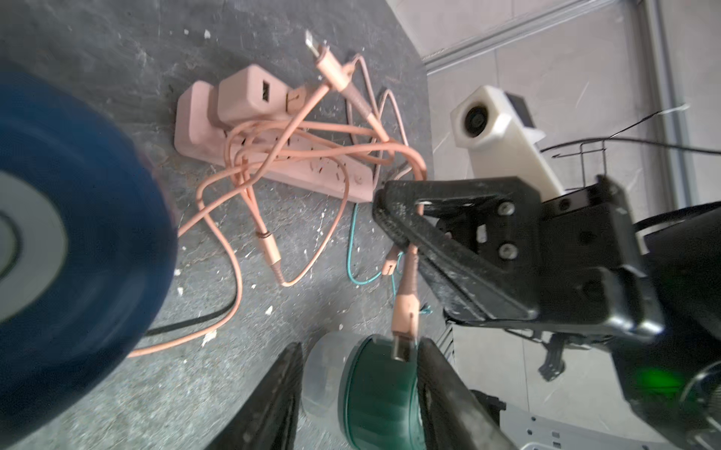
Is the gap between the fingertips and the pink power strip smaller than 400 millimeters?
Yes
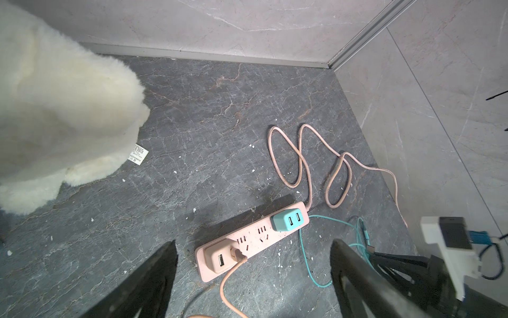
Is the gap between the fingertips and the teal adapter smaller than 500 millimeters?
Yes
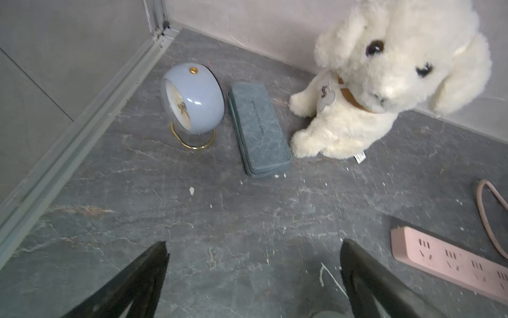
Is the gap between the fingertips and the blue-grey box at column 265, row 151 smaller than 300 millimeters?
Yes
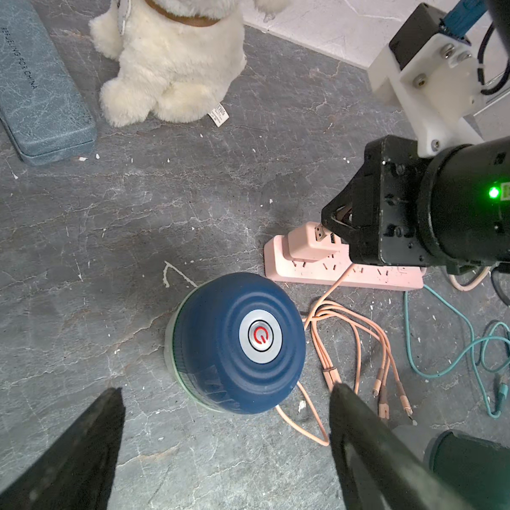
Is the gap between the fingertips and the pink power strip smaller than 440 millimeters?
Yes
